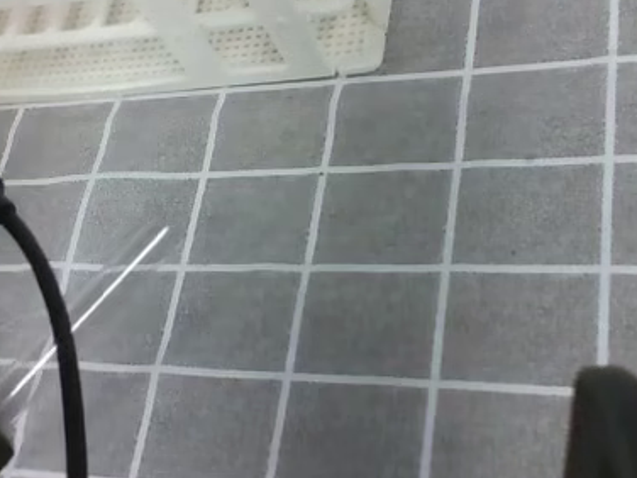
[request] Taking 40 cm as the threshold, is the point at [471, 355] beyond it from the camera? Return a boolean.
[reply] false
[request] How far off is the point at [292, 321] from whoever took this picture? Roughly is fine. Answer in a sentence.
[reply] That's 34 cm.
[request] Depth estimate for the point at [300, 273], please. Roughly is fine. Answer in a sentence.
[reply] It's about 35 cm away.
